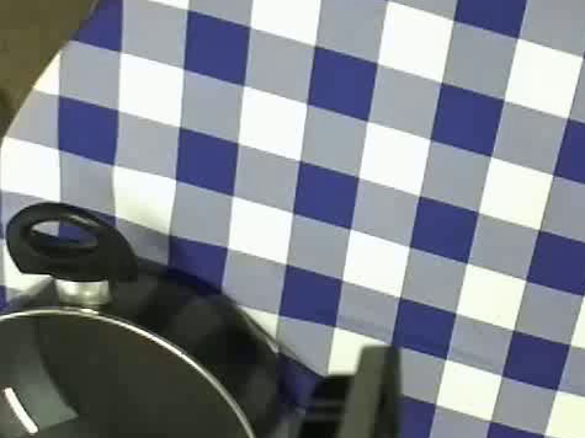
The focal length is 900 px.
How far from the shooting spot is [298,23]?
0.602 metres

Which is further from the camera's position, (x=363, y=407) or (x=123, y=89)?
(x=123, y=89)

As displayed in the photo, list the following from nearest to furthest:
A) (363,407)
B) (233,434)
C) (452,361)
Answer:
1. (363,407)
2. (452,361)
3. (233,434)

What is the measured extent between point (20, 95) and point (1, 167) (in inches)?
32.52

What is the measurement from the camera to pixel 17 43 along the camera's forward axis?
146.7cm

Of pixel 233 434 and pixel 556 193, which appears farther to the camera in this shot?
pixel 233 434

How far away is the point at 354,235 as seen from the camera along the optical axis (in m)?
0.642

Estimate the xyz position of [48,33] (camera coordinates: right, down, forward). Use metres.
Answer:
(-0.345, -0.269, 1.448)

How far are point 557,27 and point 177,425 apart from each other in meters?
0.425

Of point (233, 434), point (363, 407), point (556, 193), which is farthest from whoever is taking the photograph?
point (233, 434)

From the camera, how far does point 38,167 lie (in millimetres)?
701

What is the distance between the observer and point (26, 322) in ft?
2.200

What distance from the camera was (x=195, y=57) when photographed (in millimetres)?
633

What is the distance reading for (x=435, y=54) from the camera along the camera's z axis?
0.581 meters

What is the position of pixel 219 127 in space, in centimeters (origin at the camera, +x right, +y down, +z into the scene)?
(-4.7, -6.2, 64.6)

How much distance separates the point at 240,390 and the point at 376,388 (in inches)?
18.78

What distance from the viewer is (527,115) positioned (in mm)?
574

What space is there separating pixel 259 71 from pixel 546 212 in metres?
0.212

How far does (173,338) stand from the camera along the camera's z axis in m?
0.592

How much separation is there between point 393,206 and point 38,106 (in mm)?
256

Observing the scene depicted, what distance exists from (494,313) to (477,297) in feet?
0.057

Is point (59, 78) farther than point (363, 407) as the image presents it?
Yes

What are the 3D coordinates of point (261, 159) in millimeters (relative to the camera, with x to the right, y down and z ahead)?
(-19, -41, 644)
